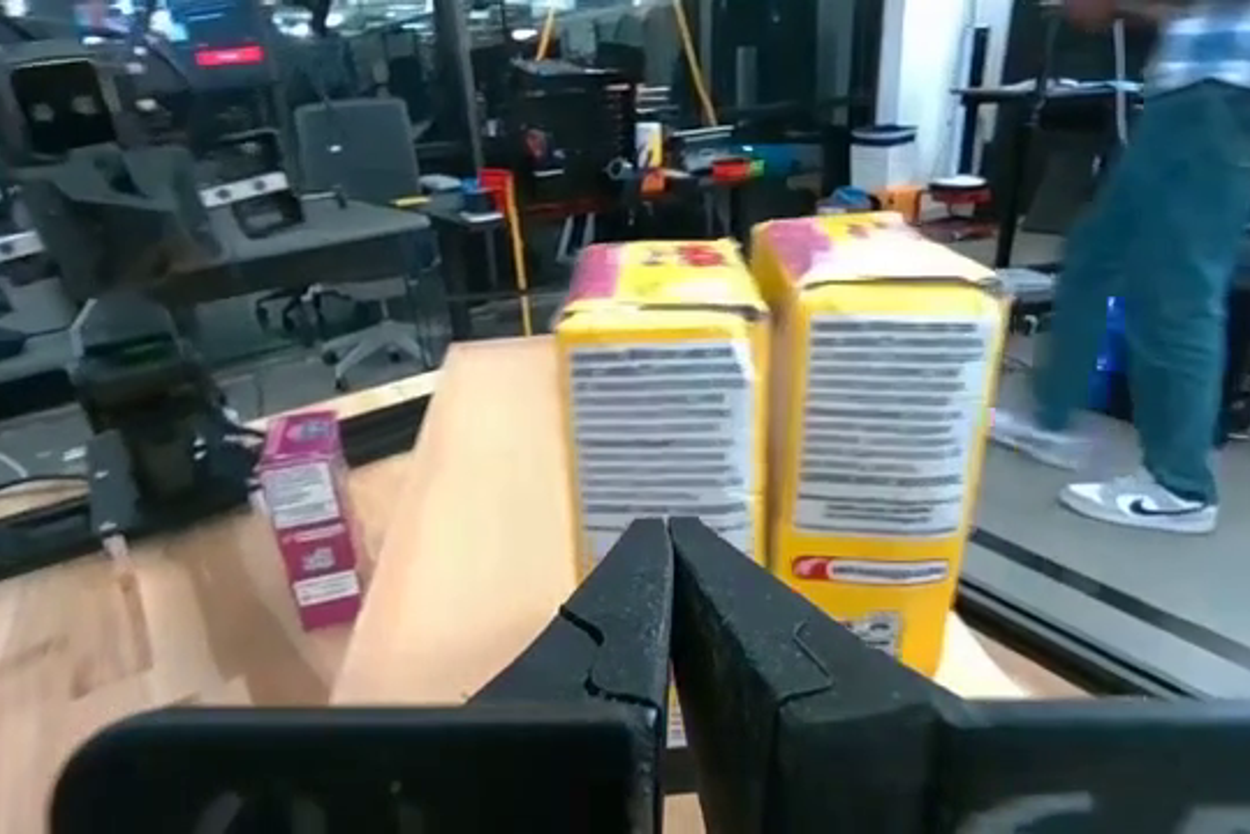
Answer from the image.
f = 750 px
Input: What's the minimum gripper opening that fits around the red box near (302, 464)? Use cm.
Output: 4.5 centimeters
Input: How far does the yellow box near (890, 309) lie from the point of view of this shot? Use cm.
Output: 14.4 centimeters
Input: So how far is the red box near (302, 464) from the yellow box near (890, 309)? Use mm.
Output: 378 millimeters
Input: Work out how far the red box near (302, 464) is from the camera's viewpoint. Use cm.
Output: 43.9 centimeters
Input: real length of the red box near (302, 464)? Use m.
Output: 0.138 meters
